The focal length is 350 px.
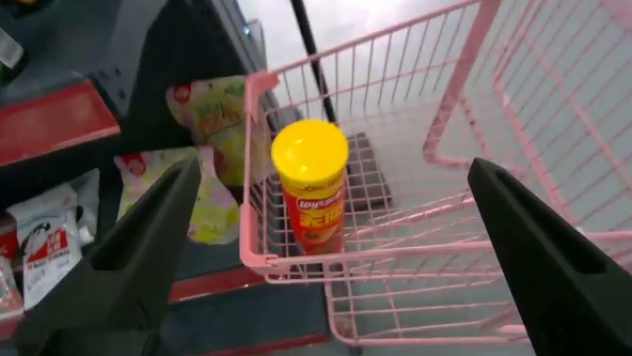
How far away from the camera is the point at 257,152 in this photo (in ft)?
1.682

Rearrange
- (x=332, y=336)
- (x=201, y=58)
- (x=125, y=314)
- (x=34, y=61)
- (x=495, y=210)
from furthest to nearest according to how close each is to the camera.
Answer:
(x=332, y=336), (x=201, y=58), (x=34, y=61), (x=495, y=210), (x=125, y=314)

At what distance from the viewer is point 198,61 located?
0.574 m

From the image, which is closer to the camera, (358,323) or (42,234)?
(42,234)

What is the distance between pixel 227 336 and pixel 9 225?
0.570 metres

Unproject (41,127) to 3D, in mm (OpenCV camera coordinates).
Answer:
(-228, -42, 286)

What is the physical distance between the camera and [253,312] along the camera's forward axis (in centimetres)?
96.5

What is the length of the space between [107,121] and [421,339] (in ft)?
2.773

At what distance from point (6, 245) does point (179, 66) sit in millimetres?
531

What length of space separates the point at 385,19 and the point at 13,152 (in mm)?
1677

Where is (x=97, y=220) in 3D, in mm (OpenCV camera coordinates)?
(-468, 91, 741)

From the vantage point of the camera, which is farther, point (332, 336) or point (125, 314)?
point (332, 336)

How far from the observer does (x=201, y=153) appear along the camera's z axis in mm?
524

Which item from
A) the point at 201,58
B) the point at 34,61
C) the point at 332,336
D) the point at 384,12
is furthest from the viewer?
the point at 384,12

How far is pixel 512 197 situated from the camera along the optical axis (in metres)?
0.107

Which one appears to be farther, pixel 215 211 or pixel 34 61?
pixel 215 211

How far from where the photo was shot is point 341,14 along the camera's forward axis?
5.817ft

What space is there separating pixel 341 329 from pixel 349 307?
2.64 inches

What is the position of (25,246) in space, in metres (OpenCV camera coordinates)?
(-0.587, 0.138, 0.694)

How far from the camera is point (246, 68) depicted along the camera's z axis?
629 millimetres

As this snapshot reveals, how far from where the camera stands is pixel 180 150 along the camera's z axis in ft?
1.738

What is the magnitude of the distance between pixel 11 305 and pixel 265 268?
63.5 centimetres

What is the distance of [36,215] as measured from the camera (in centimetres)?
72.3
